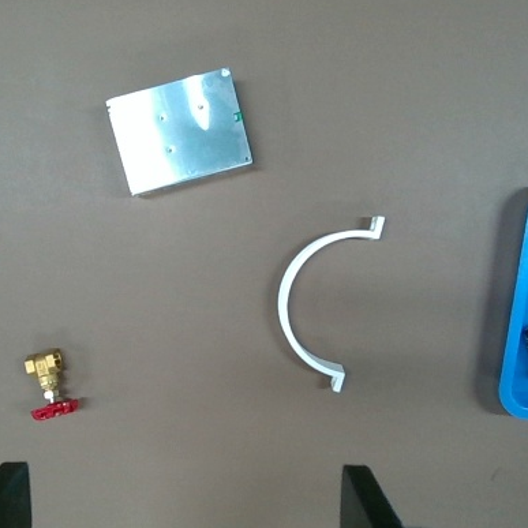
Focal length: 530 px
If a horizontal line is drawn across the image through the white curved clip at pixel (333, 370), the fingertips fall below it.
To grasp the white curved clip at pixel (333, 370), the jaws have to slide right.
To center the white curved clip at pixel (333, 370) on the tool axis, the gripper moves 13.7cm to the right and 6.0cm down.
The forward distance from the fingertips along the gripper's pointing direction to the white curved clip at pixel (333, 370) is 41.9cm.
